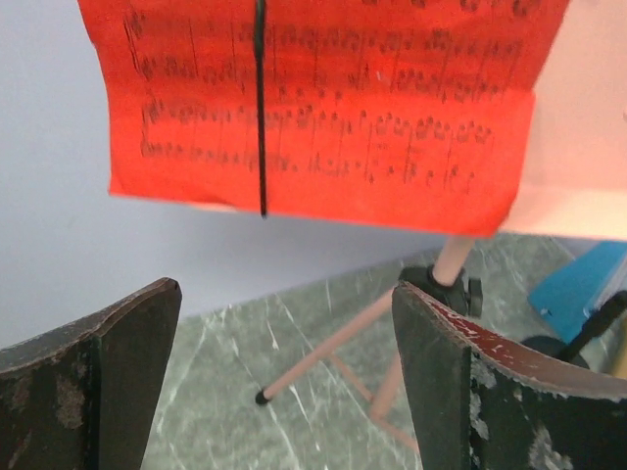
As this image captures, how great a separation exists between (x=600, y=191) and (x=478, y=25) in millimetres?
120

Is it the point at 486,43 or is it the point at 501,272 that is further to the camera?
the point at 501,272

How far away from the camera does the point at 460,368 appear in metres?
0.09

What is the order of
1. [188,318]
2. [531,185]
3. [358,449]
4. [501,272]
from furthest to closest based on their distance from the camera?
[501,272], [188,318], [358,449], [531,185]

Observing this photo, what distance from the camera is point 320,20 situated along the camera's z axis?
18.4 centimetres

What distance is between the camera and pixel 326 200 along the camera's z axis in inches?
8.46

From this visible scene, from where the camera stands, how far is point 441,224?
0.694ft

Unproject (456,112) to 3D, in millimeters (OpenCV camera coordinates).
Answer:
(68, -58, 203)

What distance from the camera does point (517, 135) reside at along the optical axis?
0.20 metres

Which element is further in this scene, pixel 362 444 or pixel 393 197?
pixel 362 444

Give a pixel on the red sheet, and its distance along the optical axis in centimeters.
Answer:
(318, 98), 20.6 centimeters

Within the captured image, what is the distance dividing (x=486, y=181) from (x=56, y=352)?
19.0 centimetres

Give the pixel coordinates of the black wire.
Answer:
(260, 108)

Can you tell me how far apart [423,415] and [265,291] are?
0.60 m

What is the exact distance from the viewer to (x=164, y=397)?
0.56m

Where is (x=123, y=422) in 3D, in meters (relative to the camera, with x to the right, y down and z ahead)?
(-0.047, 0.046, 0.102)

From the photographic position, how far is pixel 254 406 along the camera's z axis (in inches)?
22.18

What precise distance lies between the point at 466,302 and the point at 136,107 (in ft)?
0.95

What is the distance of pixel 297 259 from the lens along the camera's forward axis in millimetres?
679
